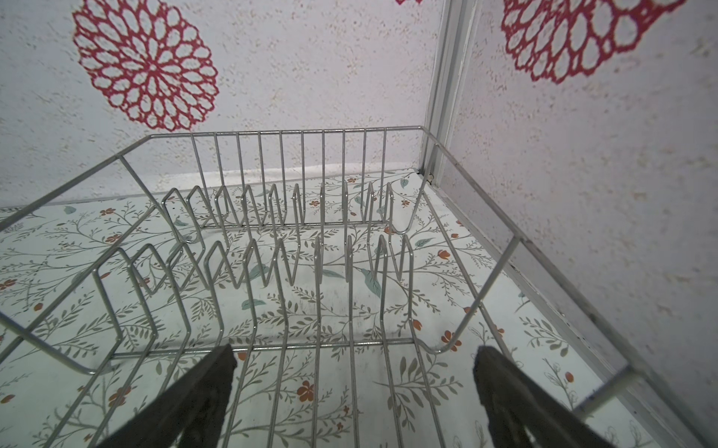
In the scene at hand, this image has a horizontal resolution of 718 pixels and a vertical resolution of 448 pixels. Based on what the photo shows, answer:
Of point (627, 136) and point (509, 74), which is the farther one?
point (509, 74)

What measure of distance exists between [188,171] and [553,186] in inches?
22.12

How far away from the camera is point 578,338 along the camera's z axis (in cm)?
27.9

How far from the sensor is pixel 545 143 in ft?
0.99

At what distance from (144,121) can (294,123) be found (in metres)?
0.23

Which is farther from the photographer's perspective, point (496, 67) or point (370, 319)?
point (496, 67)

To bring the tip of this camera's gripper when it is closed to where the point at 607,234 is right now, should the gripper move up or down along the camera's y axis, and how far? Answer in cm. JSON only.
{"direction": "up", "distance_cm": 3.5}

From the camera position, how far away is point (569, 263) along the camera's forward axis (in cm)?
28.9

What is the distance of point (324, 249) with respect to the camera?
1.022 feet

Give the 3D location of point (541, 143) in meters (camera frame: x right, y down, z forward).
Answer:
(0.226, -0.086, 0.306)

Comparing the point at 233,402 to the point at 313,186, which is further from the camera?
the point at 313,186

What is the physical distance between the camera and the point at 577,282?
11.13 inches

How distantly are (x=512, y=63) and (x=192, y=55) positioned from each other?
451mm

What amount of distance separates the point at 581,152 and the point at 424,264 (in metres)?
0.20

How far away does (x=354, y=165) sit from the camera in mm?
511

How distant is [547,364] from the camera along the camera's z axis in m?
0.21

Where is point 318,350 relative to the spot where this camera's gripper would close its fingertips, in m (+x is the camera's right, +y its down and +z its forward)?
(-0.032, 0.055, 0.119)

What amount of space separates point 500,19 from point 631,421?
0.42 meters

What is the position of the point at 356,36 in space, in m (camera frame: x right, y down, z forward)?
(0.000, -0.273, 0.400)

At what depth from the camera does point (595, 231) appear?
0.26 meters

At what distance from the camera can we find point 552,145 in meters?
0.29

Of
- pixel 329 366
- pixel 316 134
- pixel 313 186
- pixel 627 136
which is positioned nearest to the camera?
pixel 329 366

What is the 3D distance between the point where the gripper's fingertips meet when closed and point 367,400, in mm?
119

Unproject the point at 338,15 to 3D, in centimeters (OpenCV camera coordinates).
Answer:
(-2.8, -28.9, 38.0)

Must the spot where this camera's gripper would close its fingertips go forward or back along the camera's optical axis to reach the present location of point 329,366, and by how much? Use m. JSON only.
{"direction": "forward", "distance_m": 0.109}

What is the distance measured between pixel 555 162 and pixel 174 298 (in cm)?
44.0

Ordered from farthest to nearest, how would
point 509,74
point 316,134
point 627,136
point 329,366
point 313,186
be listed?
point 316,134
point 313,186
point 509,74
point 627,136
point 329,366
